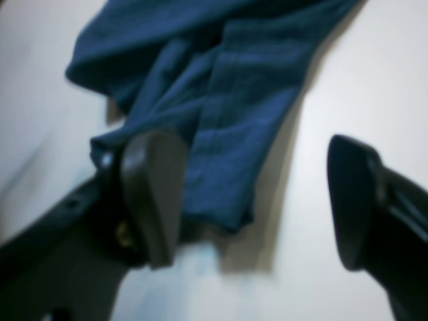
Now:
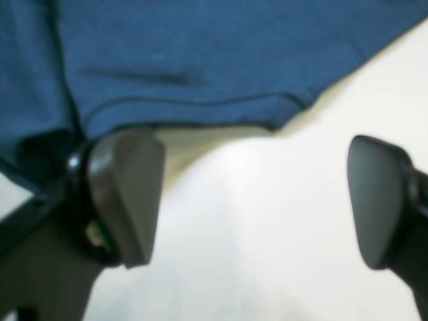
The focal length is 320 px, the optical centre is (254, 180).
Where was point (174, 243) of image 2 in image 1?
out of view
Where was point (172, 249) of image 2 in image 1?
out of view
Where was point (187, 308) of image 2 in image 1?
out of view
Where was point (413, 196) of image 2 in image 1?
on the gripper
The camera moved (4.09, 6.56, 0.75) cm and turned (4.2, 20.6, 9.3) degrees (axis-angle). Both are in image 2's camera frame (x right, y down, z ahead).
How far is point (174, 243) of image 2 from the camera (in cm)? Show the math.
Match in image 1: out of view, so can't triangulate
Depth ≈ 19.8 cm
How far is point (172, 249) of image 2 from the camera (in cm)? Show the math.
Match in image 1: out of view, so can't triangulate
Depth ≈ 19.7 cm
